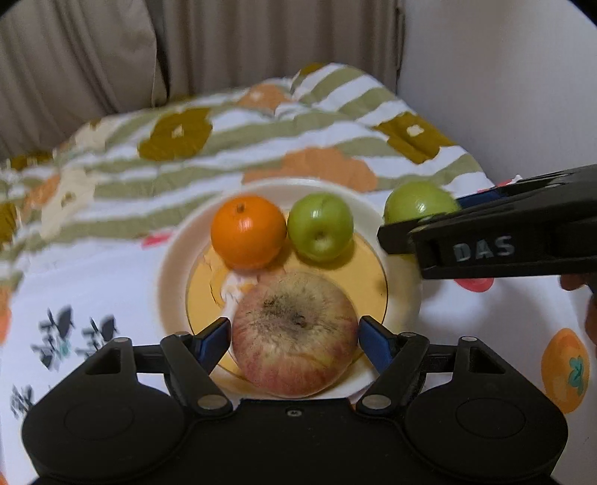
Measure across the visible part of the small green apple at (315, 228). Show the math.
Physical span ≈ 5.2 cm
Edge pixels: (287, 228), (353, 228)
Span in pixels = 353 − 287 = 66 px
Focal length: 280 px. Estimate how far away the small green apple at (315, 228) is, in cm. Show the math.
Distance from the camera = focal length × physical span / span in pixels = 280 × 5.2 / 66 = 22.1 cm
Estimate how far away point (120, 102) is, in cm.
85.8
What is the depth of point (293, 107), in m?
0.811
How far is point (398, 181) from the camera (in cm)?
57.4
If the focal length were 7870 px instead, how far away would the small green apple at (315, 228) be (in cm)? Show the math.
Distance from the camera = focal length × physical span / span in pixels = 7870 × 5.2 / 66 = 620.1 cm
